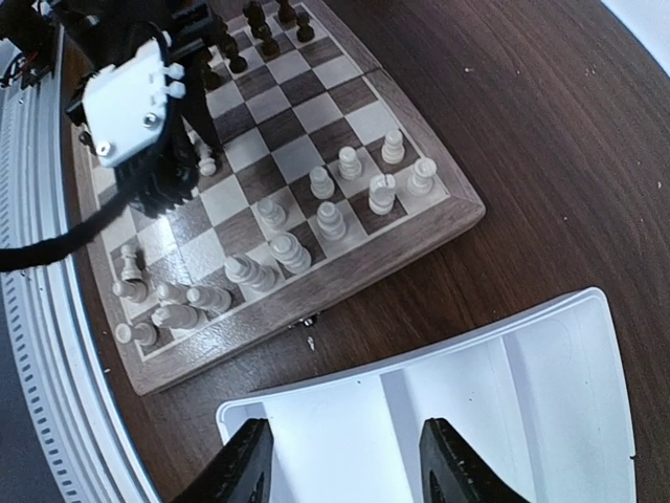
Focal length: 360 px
**Question:** Of the board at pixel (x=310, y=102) and the white tray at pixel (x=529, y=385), which is nearer to your fingertips?
**Answer:** The white tray.

